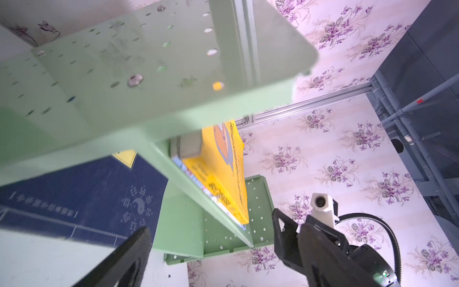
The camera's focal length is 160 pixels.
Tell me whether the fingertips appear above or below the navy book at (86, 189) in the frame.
below
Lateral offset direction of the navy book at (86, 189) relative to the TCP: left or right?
left
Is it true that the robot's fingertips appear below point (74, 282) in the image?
no
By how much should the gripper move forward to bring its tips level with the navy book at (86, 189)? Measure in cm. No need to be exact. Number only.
7
